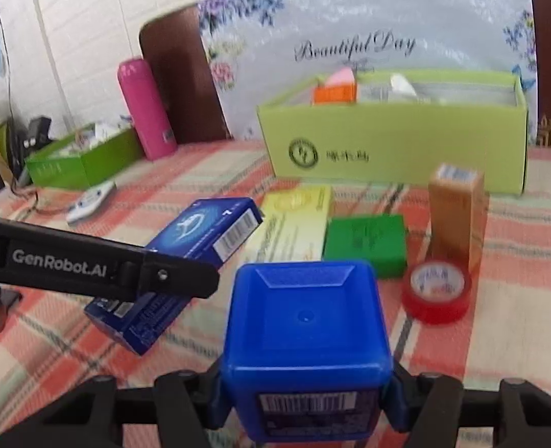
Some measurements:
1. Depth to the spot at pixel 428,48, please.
16.2 inches.
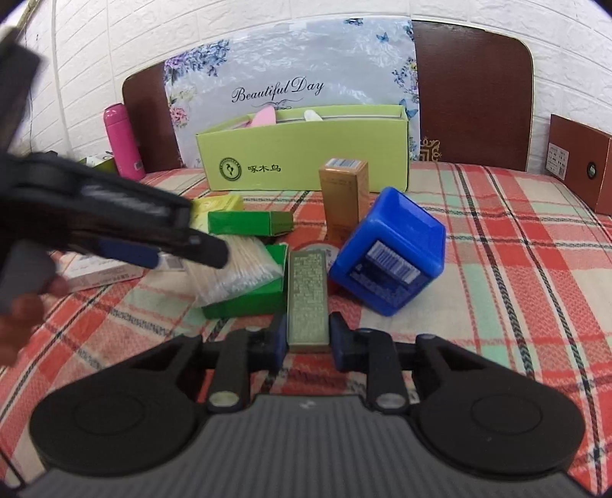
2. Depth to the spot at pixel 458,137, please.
15.5 inches.
